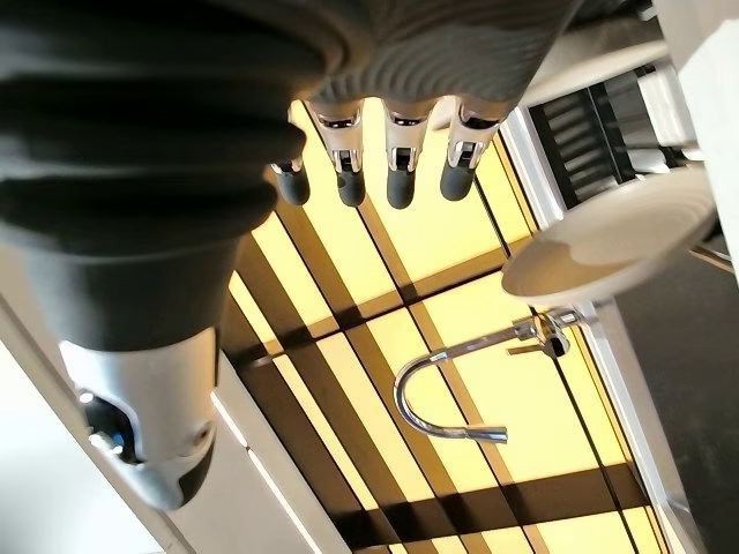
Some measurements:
The distance between the lens and pixel column 127, row 443 is 67 mm.
Relative to the camera, pixel column 124, row 172 sits at a depth of 45 mm.
Compared with pixel column 29, row 118, pixel column 716, row 122 is farther from the lens by 68 mm.
The distance between the lens and pixel column 208, row 57 is 45 mm.
In camera coordinates, pixel column 534, row 189 has a depth of 581 mm.
